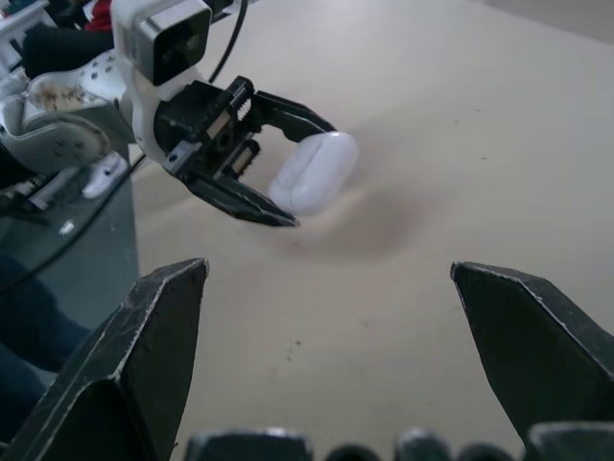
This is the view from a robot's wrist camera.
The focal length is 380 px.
depth from camera for pixel [260, 215]
Options: 20.3 centimetres | 31.1 centimetres
Answer: 20.3 centimetres
closer to camera: pixel [83, 140] or pixel [224, 129]?
Options: pixel [224, 129] | pixel [83, 140]
Answer: pixel [224, 129]
Give the depth of pixel [297, 192] relative to the camera.
Options: 18.2 centimetres | 10.6 centimetres
Answer: 18.2 centimetres
Would you say pixel [582, 313] sits under 4.9 centimetres away from the camera?
Options: Yes | No
Answer: No
Is pixel [517, 403] set back farther from the camera than pixel [35, 153]?
Options: No | Yes
Answer: No
Estimate how far pixel [582, 313] lies from pixel [260, 215] in the physical scene.
Options: 24.9 centimetres | 15.8 centimetres
Answer: 15.8 centimetres
need distance pixel [517, 403] to pixel [83, 140]
Options: 31.1 centimetres | 19.0 centimetres
Answer: 31.1 centimetres
Roughly how far is pixel [35, 153] from pixel [297, 192] in the actual scene?
Options: 11.5 centimetres | 44.4 centimetres | 5.9 centimetres | 22.6 centimetres
Answer: 22.6 centimetres
